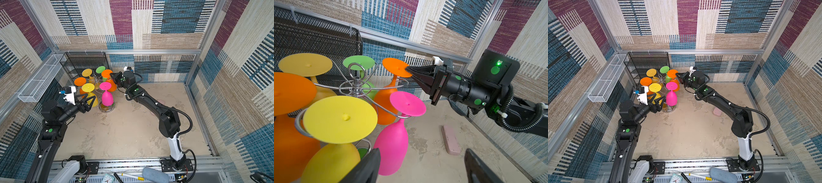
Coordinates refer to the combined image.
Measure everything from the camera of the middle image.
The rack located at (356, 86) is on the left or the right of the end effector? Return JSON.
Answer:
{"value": "left"}
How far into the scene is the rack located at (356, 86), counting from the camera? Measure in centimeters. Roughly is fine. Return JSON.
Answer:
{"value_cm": 21}
